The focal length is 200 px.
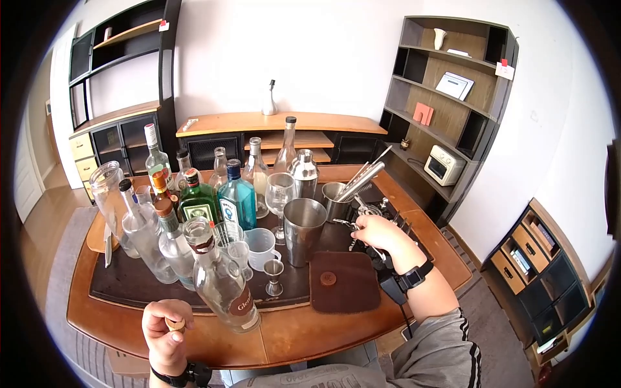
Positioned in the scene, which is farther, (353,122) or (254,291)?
(353,122)

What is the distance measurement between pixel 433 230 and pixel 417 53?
6.056 ft

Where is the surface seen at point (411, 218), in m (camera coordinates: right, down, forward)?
(0.363, 0.115, 0.705)

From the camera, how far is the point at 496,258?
45.62 inches

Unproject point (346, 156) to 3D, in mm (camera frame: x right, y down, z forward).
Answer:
(256, -299, 1795)

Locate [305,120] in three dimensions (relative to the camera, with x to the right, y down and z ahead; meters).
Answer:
(-0.109, -0.595, 1.653)

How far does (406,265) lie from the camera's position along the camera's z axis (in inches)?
13.50

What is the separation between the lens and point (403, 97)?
2.018 m

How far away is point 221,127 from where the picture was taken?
4.220 feet

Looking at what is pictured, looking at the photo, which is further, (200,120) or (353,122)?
(353,122)

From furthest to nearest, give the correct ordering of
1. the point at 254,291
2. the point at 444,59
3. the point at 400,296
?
the point at 444,59, the point at 254,291, the point at 400,296

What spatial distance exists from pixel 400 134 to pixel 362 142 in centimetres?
67.3

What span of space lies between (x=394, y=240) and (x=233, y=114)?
5.290 feet

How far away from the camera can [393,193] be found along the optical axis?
817 mm

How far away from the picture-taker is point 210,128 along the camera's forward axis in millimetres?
1255

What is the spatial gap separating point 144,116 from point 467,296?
3202 mm

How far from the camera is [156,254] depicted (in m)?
0.320

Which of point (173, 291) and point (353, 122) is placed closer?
point (173, 291)

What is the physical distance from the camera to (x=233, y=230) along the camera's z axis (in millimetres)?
476

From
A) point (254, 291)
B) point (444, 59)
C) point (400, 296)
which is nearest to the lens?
point (400, 296)

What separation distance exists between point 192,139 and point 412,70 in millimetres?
2155

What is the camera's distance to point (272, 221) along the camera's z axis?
589mm

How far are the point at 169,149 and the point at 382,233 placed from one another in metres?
1.703
